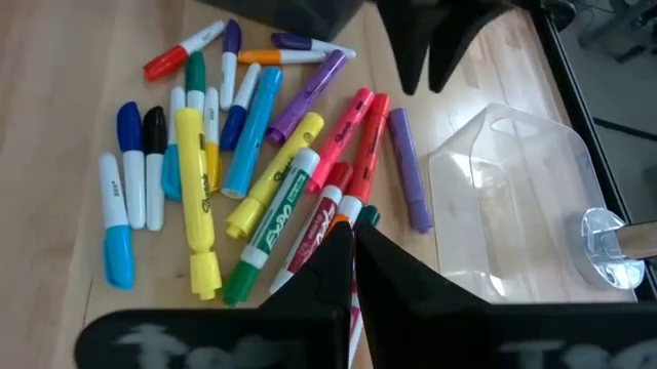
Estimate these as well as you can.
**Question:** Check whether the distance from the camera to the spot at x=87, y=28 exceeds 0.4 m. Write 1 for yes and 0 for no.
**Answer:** 0

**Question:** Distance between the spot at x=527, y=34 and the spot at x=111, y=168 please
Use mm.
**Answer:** 612 mm.

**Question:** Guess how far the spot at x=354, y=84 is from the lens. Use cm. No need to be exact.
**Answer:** 34 cm.

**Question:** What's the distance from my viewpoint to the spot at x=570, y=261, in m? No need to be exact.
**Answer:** 0.38 m.

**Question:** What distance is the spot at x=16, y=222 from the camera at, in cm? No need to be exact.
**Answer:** 19 cm.

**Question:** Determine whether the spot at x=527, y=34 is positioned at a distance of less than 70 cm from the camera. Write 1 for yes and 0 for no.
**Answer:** 1

